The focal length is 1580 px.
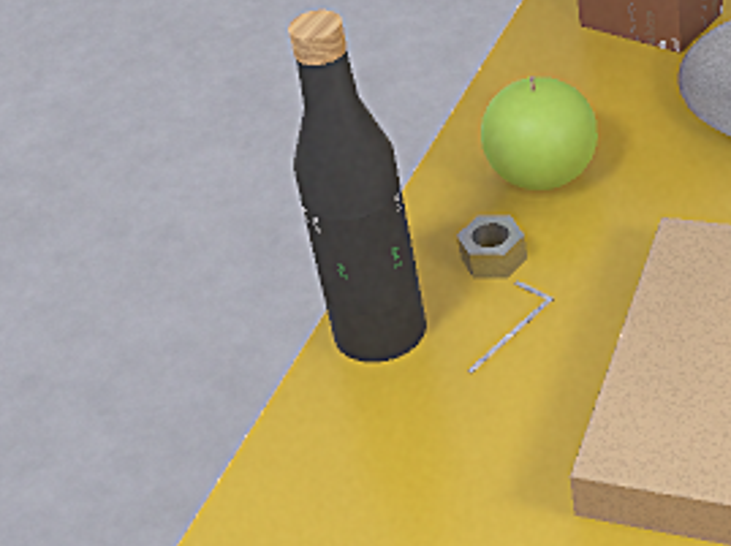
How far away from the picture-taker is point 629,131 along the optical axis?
1131mm

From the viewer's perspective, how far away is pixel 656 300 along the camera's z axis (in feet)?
3.114

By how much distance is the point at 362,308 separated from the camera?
0.966 metres

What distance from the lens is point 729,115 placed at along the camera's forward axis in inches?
43.73

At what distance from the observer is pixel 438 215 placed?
109.4cm

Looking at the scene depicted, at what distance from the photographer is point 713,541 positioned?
2.794ft

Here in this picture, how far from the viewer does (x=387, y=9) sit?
9.369ft

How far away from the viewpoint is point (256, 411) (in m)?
2.133

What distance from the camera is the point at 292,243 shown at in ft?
7.841
